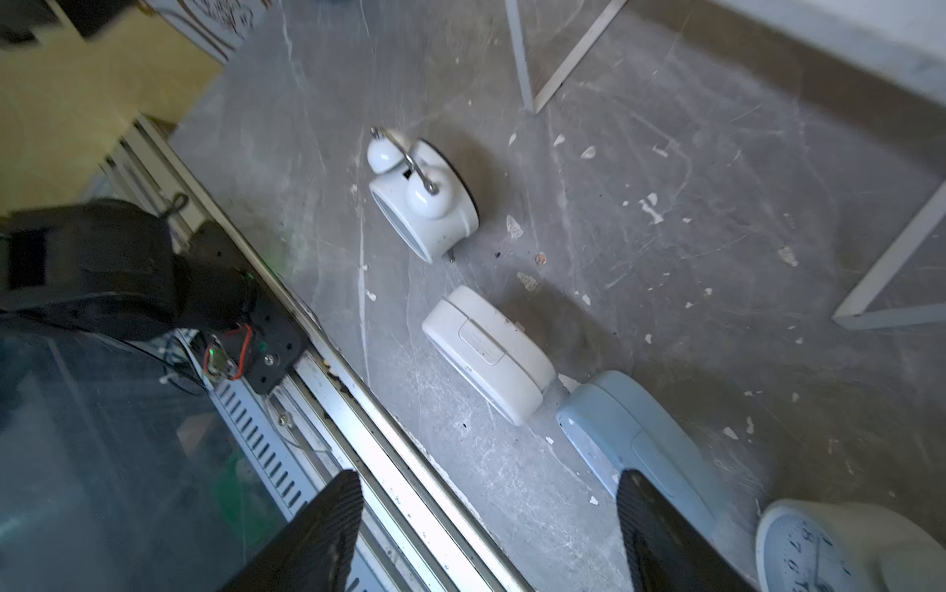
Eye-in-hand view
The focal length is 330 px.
Please determine how far apart the white rounded-square clock at column 487, row 353 and the round white-faced clock at column 839, row 543 are.
Options: 10 cm | 21 cm
21 cm
Okay, and how long is the white rounded-square clock at column 487, row 353?
Options: 42 cm | 4 cm | 19 cm | 9 cm
9 cm
Is the white rounded-square clock at column 487, row 353 small enough across to fit a 6 cm opening?
Options: No | Yes
Yes
For the light blue clock at column 639, row 430 and the white rounded-square clock at column 487, row 353, whose distance to the camera is larger?
Options: the light blue clock | the white rounded-square clock
the white rounded-square clock
